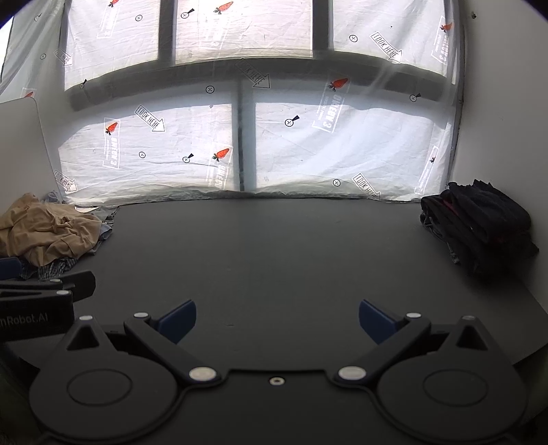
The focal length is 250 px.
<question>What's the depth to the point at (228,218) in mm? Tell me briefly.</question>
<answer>819 millimeters.</answer>
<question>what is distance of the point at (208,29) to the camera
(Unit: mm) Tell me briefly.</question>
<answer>The depth is 635 millimeters.</answer>
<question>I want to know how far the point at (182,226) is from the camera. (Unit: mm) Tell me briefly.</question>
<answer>The depth is 772 millimeters.</answer>
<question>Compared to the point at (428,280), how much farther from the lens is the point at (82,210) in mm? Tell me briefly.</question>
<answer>The gap is 296 millimeters.</answer>
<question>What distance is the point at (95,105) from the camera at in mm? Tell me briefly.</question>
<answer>715 millimeters, roughly.</answer>
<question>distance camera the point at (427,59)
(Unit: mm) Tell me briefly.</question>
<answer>That's 657 millimeters.</answer>
